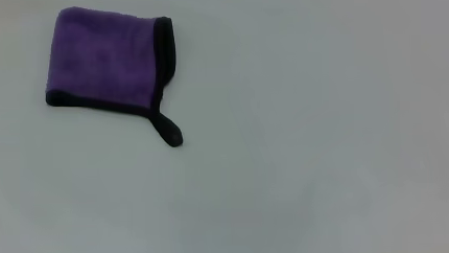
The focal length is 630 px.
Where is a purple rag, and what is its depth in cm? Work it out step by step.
Position in the image: (113, 62)
Endpoints: (50, 68), (168, 81)
Size in pixels = √((168 − 50)² + (81 − 68)²) = 119 px
Real size ≈ 11.4 cm
Distance = focal length × real size ÷ size in pixels = 630 × 11.4 ÷ 119 = 60.4 cm
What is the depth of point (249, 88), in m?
0.61
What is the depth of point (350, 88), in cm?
61.3
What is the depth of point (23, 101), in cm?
59.9
